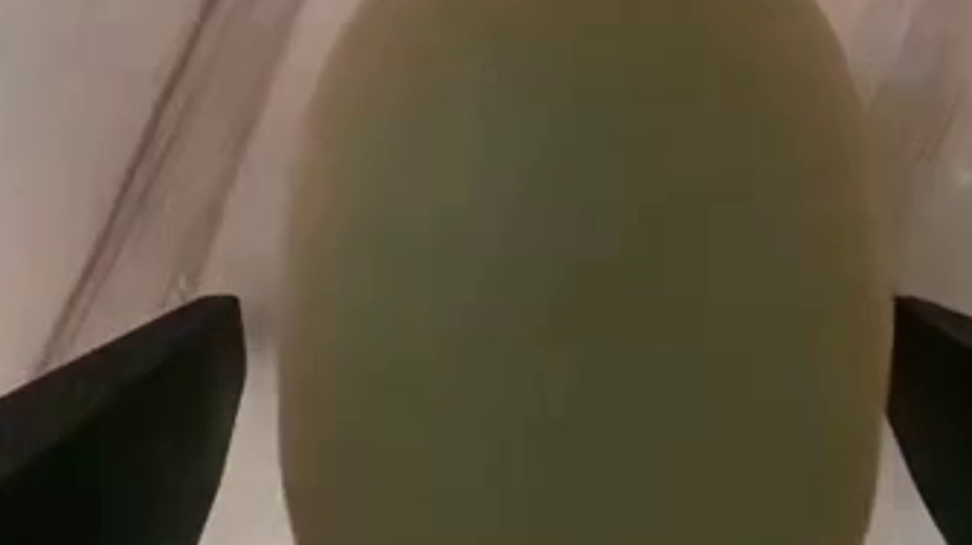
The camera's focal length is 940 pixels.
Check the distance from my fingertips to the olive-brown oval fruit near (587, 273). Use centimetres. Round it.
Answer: 4
